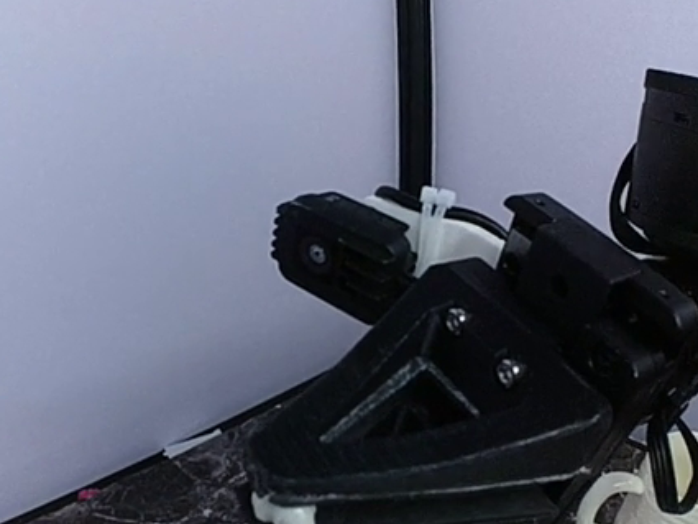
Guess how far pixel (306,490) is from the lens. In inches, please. 4.2 inches
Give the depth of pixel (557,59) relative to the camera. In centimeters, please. 53.9 centimeters
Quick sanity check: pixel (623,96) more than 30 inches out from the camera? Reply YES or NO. NO
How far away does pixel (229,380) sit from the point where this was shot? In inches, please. 22.4 inches
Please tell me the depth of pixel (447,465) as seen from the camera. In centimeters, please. 11.3 centimeters
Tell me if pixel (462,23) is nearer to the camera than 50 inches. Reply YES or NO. YES
